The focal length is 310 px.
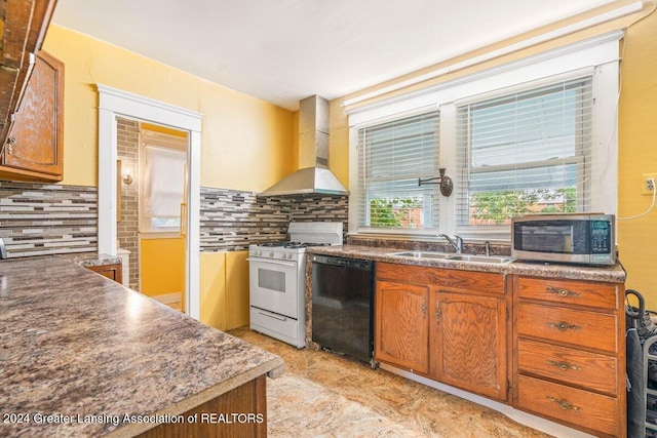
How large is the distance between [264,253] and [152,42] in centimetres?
196

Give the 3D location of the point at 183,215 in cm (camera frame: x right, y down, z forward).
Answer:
(-169, -4, 365)

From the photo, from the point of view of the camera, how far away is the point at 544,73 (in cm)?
220

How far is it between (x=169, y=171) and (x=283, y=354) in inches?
123

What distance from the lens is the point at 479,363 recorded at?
6.22ft

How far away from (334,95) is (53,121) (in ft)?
7.84

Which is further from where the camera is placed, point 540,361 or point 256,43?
point 256,43

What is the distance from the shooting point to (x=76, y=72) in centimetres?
229

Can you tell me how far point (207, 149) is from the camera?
309 centimetres

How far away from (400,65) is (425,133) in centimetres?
63

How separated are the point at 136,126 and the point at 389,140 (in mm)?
3169

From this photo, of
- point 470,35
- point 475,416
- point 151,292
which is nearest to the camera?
point 475,416

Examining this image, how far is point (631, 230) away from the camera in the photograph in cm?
189

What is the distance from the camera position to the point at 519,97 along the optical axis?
2.33 meters

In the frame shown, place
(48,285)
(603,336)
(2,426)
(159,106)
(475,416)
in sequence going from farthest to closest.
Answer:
(159,106), (475,416), (603,336), (48,285), (2,426)

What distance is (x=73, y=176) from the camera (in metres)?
2.29

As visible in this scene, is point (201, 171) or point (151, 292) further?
point (151, 292)

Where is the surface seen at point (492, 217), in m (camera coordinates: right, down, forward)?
(1.28, -0.01, 2.45)

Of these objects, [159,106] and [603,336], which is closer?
[603,336]

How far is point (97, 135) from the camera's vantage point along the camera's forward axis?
94.0 inches

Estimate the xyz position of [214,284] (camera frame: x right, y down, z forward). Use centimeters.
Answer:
(-114, 65, 312)

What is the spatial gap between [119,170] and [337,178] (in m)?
2.68

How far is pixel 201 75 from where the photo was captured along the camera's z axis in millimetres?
2945
